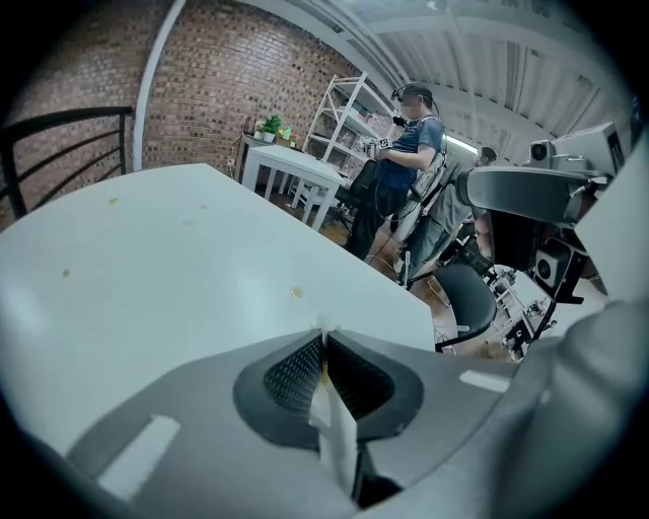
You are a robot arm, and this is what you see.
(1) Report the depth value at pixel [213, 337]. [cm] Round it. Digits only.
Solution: 9
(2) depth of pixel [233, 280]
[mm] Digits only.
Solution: 127
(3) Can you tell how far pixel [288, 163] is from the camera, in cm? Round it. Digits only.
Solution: 78
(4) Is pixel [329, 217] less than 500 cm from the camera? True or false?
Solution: true
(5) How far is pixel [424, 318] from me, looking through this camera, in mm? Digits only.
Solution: 193
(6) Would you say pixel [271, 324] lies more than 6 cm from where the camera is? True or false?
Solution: true
